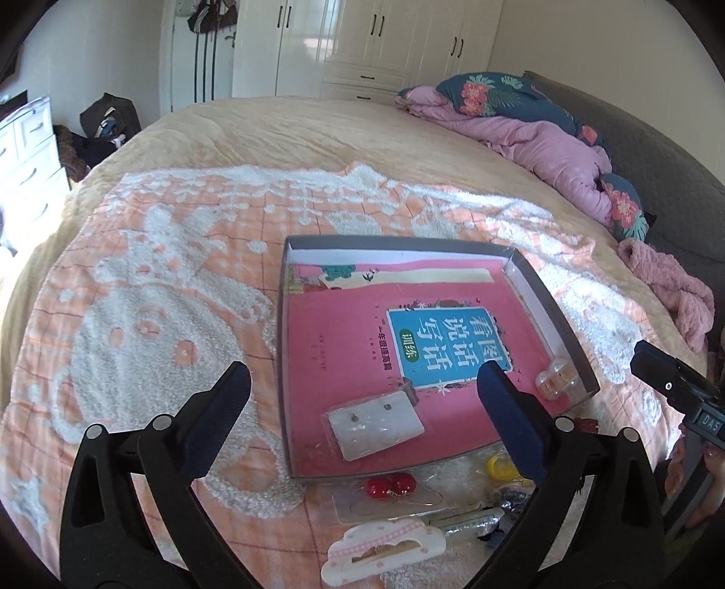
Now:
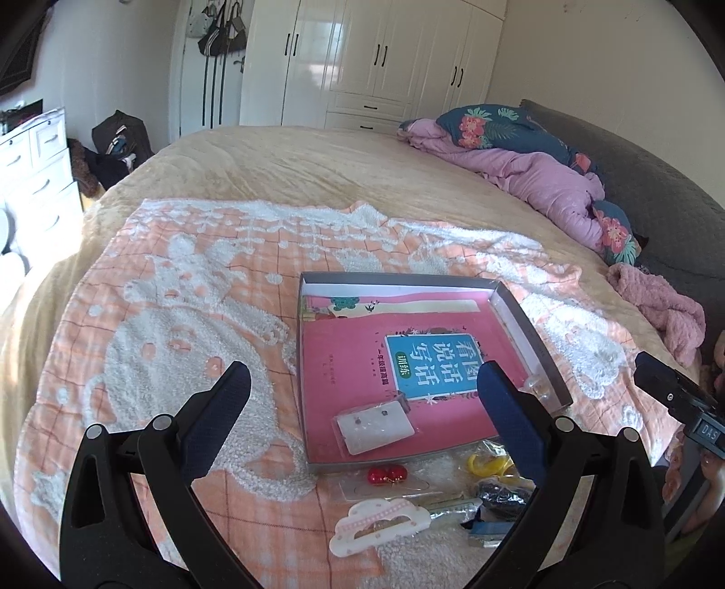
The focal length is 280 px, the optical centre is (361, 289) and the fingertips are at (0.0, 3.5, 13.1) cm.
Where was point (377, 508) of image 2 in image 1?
[379, 531]
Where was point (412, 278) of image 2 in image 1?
[416, 242]
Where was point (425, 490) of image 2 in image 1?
[437, 505]
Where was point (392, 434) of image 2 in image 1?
[397, 434]
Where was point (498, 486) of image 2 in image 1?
[522, 493]
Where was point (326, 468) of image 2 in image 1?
[316, 480]
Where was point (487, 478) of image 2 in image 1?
[509, 484]
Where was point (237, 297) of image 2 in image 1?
[213, 270]
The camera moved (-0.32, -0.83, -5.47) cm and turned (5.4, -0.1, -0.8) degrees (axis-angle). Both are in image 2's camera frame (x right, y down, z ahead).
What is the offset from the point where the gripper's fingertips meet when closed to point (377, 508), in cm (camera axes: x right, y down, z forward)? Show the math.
Same point in image 1: (379, 531)
Lens distortion: too large to triangulate
Estimated depth ≈ 15.7 cm
Right of the camera ≈ 1.1 cm
Down from the camera ≈ 16.0 cm
Offset = (right, down, depth) - fingertips = (1.1, 16.0, 15.7) - (0.0, 3.5, 13.1) = (1.1, 12.5, 2.6) cm
Between the fingers? no
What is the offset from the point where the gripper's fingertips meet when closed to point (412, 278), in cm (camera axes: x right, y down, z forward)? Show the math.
Same point in image 1: (416, 242)
Lens distortion: small
With the camera's turn undone = (416, 242) rotated by (-5.4, 0.1, 0.8) degrees = (416, 270)
Shift in y = 270 - 278 = -8 px, too small to triangulate
Estimated depth ≈ 37.8 cm
Right of the camera = (x - centre x) · depth / focal length = (412 - 361) · 37.8 / 280 = 6.9 cm
Down from the camera = (y - centre y) · depth / focal length = (278 - 289) · 37.8 / 280 = -1.5 cm
Offset = (right, down, depth) - fingertips = (6.9, -1.5, 37.8) - (0.0, 3.5, 13.1) = (6.9, -5.0, 24.7) cm
Between the fingers? no
